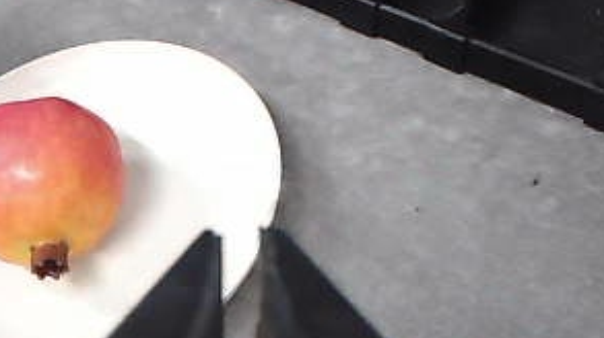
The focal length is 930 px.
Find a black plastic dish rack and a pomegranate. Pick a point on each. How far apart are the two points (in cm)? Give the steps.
Black plastic dish rack: pixel (534, 3), depth ≈ 50.2 cm
Pomegranate: pixel (40, 167), depth ≈ 41.2 cm
Offset across the image ≈ 25.9 cm
Depth offset = 50.2 − 41.2 = 9.0 cm
Total distance = √(offset across the image² + depth offset²) = √(25.9² + 9.0²) = 27.4 cm
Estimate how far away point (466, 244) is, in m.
0.415
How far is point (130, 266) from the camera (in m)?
0.437
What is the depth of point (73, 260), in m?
0.445
